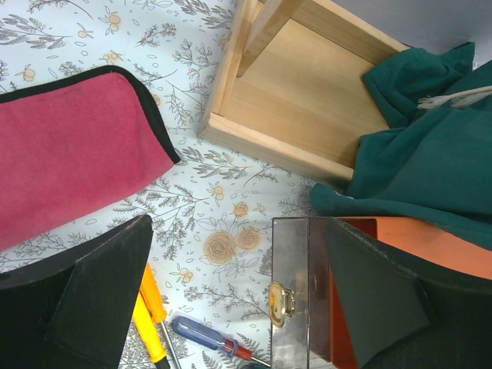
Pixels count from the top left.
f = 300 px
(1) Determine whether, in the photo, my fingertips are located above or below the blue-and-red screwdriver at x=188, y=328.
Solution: In the photo, the fingertips are above the blue-and-red screwdriver at x=188, y=328.
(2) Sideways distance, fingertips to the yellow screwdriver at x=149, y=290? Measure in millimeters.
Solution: 97 millimeters to the left to line up with the yellow screwdriver at x=149, y=290.
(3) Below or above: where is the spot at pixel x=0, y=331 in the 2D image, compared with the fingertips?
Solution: In the 2D image, the spot at pixel x=0, y=331 is below the fingertips.
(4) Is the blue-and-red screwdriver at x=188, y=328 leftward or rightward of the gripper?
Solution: Left for the blue-and-red screwdriver at x=188, y=328.
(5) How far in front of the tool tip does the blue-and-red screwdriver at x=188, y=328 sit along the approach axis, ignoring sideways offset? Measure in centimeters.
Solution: Still 1.1 centimeters.
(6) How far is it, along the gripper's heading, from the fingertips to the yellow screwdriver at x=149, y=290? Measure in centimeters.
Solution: Approx. 4.0 centimeters.
